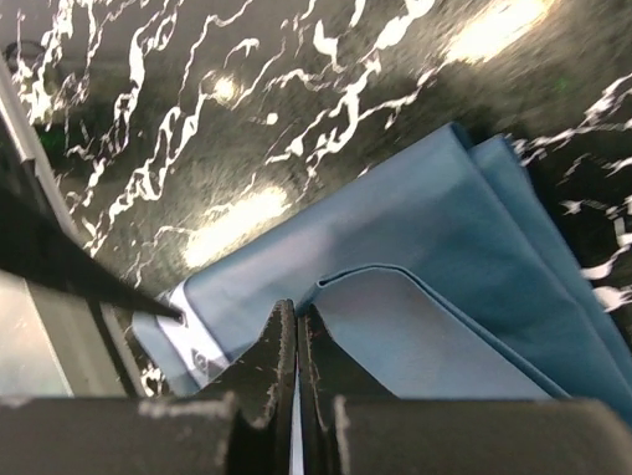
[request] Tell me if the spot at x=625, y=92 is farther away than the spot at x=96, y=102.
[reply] no
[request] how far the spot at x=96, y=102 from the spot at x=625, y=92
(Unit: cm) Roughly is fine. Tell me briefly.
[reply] Roughly 33 cm in a straight line.
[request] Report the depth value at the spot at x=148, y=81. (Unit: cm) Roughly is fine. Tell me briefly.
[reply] Somewhere near 31 cm.
